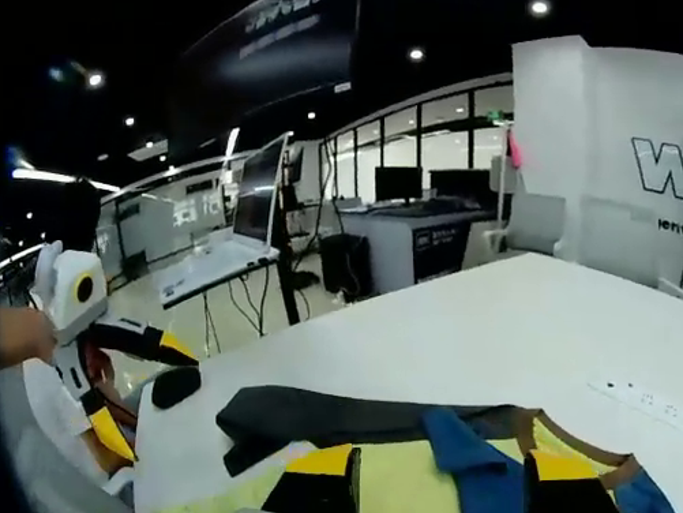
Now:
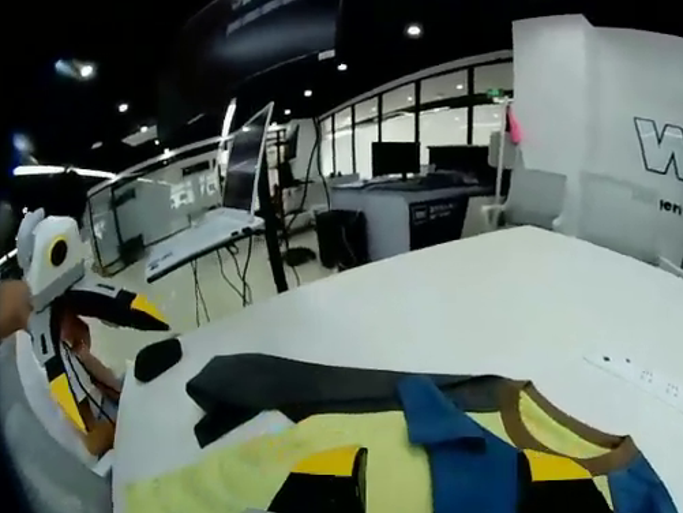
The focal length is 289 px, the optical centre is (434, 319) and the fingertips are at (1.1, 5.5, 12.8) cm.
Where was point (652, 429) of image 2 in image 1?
[653, 447]
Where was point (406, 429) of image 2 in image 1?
[433, 457]
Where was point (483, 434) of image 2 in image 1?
[503, 459]
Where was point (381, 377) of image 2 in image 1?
[405, 409]
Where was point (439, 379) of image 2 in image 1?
[461, 411]
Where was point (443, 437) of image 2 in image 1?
[468, 463]
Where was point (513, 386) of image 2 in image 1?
[526, 414]
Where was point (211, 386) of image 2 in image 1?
[241, 418]
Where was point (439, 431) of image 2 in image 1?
[464, 458]
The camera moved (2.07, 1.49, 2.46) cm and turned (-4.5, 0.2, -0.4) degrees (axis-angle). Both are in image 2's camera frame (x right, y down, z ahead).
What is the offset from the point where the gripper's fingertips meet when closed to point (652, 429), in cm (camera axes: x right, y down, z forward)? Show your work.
Same point in image 1: (653, 447)
Lens distortion: too large to triangulate
Depth by eye ≈ 22.0 cm
Right of the camera ≈ 22.6 cm
Down from the camera ≈ 11.4 cm
From the fingertips = (right, down, depth) − fingertips = (22.6, 11.4, 22.0) − (1.1, 5.5, 12.8) = (21.5, 5.9, 9.2) cm
Would closing now pinch that exact spot? no
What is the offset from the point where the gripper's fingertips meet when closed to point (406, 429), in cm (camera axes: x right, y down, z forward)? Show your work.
Same point in image 1: (433, 457)
Lens distortion: small
Without the rotation = (433, 457) rotated by (4.5, -0.2, 0.4) degrees = (431, 430)
Shift in x = 431 − 406 = 25 px
Pixels from centre = 431 − 434 = -3 px
Depth = (focal length × move right − pixels from centre × move ahead) ÷ shift = (289 × 2.07 − (-3) × 2.46) ÷ 25 = (598.23 − (-7.38)) ÷ 25 = 605.61 ÷ 25 = 24.2 cm
Right of the camera ≈ -2.4 cm
Down from the camera ≈ 9.7 cm
From the fingertips = (right, down, depth) − fingertips = (-2.4, 9.7, 24.2) − (1.1, 5.5, 12.8) = (-3.5, 4.2, 11.4) cm
Would closing now pinch that exact spot? no
